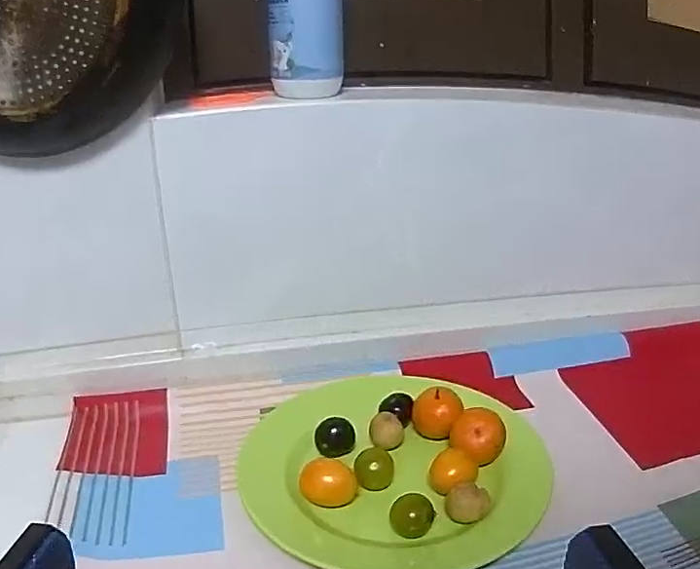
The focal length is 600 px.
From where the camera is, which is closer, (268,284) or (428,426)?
(428,426)

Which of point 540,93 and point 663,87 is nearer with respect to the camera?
point 540,93

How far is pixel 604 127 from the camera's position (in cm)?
50.6

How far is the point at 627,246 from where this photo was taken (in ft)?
1.837

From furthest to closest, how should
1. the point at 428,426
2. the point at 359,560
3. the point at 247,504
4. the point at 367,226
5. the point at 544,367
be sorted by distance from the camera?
the point at 544,367 → the point at 367,226 → the point at 428,426 → the point at 247,504 → the point at 359,560

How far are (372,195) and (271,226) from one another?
8.7 cm

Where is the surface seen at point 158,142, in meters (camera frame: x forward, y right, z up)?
(0.439, -0.146, 0.113)

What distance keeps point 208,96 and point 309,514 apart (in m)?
0.342

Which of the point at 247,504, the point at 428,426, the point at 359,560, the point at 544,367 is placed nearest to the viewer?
the point at 359,560

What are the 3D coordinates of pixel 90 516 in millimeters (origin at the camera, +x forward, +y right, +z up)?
(360, -179, -156)

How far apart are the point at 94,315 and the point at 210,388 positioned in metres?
0.119

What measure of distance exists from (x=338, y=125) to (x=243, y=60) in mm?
111

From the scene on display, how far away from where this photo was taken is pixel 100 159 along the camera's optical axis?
43.4 centimetres

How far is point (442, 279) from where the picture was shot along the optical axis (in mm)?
534

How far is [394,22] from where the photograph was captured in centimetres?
50.7

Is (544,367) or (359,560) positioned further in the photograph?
(544,367)

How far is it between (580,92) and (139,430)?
528mm

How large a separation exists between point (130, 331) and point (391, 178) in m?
0.257

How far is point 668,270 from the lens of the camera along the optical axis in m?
0.583

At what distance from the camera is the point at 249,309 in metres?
0.507

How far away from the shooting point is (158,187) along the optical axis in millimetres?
452

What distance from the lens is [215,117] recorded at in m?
0.442

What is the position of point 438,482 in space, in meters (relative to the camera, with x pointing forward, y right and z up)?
(0.376, 0.060, -0.129)
